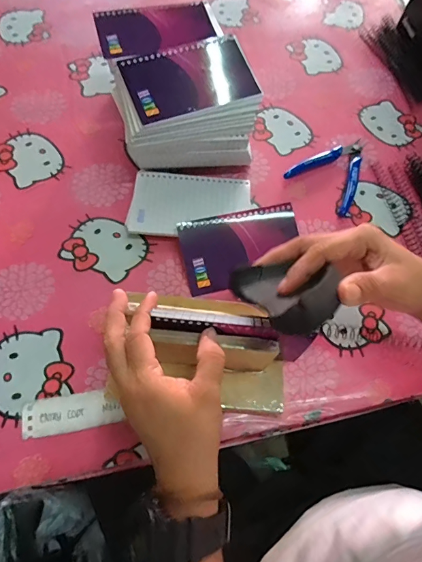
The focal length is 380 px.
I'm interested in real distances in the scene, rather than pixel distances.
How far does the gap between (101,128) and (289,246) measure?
312mm

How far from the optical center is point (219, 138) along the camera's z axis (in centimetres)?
40.9

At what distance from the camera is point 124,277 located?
404mm

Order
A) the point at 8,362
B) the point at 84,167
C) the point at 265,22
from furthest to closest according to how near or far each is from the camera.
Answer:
the point at 265,22 > the point at 84,167 > the point at 8,362

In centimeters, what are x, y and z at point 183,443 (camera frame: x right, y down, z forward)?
(-1.9, 10.9, 25.5)

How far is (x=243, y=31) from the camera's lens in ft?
1.914

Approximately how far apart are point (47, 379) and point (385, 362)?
0.330 m

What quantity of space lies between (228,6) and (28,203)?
461 millimetres

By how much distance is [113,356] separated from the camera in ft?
0.919

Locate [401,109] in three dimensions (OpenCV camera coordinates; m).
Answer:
(0.267, -0.239, 0.532)

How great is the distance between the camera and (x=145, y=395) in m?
0.259

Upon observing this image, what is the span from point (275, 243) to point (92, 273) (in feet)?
0.651

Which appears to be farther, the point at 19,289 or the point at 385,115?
the point at 385,115

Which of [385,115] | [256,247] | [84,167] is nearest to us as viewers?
[256,247]

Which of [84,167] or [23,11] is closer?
[84,167]

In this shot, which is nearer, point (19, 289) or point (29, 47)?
point (19, 289)

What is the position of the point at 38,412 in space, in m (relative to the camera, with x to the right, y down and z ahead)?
(-0.155, 0.119, 0.342)

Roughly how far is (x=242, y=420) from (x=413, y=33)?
597 millimetres

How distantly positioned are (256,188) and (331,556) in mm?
369

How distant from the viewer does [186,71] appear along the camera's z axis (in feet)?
1.303

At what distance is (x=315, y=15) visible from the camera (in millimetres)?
613

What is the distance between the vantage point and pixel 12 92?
504 millimetres

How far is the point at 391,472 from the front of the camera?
0.377 meters
